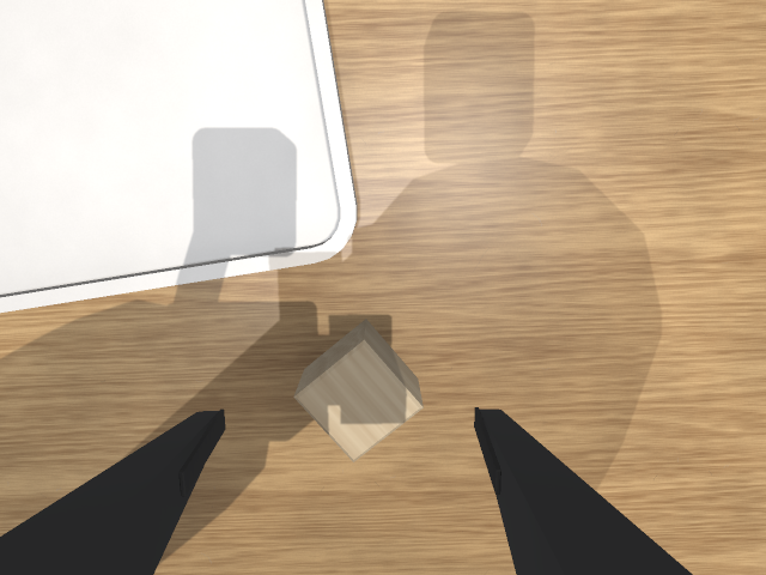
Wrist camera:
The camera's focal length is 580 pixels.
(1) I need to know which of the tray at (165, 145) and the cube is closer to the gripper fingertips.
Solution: the cube
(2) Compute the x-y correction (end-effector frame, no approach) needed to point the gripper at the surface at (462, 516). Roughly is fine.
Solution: right 5 centimetres, down 12 centimetres
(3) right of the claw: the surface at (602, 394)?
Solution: yes
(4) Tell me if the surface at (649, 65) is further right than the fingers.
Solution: yes
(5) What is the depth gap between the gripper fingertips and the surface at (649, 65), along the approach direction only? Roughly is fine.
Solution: 15 centimetres
